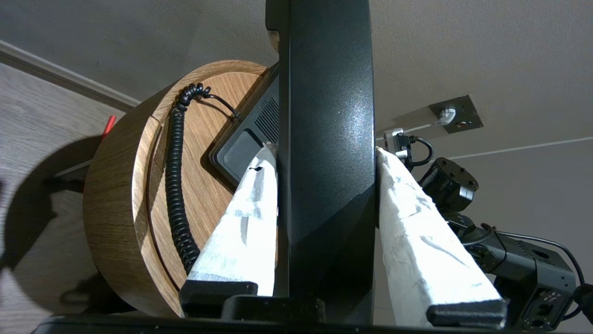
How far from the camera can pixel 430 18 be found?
497 millimetres

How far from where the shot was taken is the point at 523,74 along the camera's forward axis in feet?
2.085

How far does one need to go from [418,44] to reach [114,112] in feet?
2.699

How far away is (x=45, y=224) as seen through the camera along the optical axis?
743 mm

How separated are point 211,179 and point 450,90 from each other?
0.595 meters

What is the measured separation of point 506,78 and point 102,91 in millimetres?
964

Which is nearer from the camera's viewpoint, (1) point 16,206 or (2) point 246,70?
(2) point 246,70

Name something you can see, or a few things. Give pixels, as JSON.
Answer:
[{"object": "glossy black phone handset", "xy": [324, 93]}]

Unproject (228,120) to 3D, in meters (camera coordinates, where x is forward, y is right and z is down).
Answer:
(0.412, -0.096, -0.067)

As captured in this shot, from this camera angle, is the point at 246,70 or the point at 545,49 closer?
the point at 246,70

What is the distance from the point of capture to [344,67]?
10.5 cm

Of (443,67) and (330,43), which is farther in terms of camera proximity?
(443,67)

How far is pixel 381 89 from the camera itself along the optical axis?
0.696m

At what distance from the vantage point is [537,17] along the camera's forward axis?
0.496 metres

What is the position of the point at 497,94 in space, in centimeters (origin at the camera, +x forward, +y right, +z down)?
(71.0, 46.7, -17.7)

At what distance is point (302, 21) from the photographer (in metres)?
0.105

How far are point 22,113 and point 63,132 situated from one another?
3.44 inches

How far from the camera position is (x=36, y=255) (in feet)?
2.375
